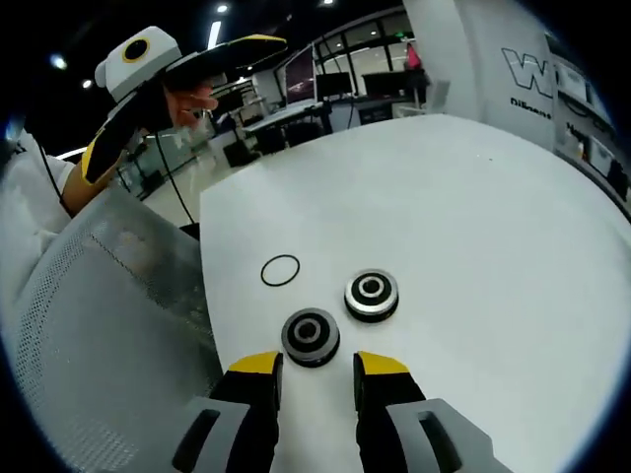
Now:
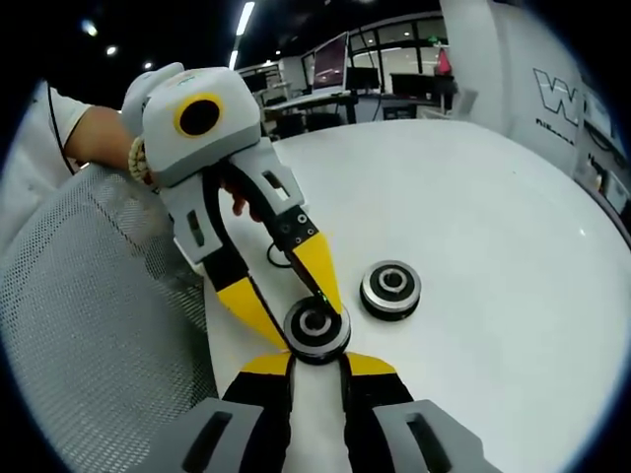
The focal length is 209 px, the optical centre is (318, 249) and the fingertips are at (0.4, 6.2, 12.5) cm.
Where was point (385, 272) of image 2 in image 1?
[363, 280]
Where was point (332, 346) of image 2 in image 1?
[324, 351]
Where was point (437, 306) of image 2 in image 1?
[418, 305]
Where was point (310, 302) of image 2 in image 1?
[303, 313]
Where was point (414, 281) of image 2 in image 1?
[391, 285]
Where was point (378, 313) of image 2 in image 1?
[361, 317]
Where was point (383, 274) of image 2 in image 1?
[362, 282]
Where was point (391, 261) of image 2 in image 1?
[370, 270]
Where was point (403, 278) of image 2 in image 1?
[380, 284]
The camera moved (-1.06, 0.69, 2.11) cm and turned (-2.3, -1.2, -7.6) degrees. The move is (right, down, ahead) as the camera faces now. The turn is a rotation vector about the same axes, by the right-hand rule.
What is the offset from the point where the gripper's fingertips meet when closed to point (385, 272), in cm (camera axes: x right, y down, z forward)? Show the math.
Same point in image 1: (363, 280)
Lens distortion: small
Corrected for the turn = (363, 280) rotated by (2.3, 1.2, 7.6) degrees = (363, 278)
Shift in x = 363 - 385 = -22 px
Pixels from centre = 363 - 318 = 45 px
Depth = (focal length * move right - pixels from centre * move ahead) / shift = (209 * (-1.06) - 45 * 2.11) / (-22) = (-221.54 - 94.95) / (-22) = -316.49 / (-22) = 14.4 cm
Right of the camera: about 4.8 cm
Down from the camera: about 1.7 cm
Offset = (right, down, depth) - fingertips = (4.8, 1.7, 14.4) - (0.4, 6.2, 12.5) = (4.4, -4.5, 1.9) cm
Between the fingers? no
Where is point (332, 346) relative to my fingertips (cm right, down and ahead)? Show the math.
Same point in image 1: (324, 351)
Lens distortion: too large to triangulate
Estimated depth: about 11.1 cm
Right of the camera: about 0.8 cm
Down from the camera: about 5.6 cm
Offset = (right, down, depth) - fingertips = (0.8, 5.6, 11.1) - (0.4, 6.2, 12.5) = (0.4, -0.6, -1.4) cm
Between the fingers? yes
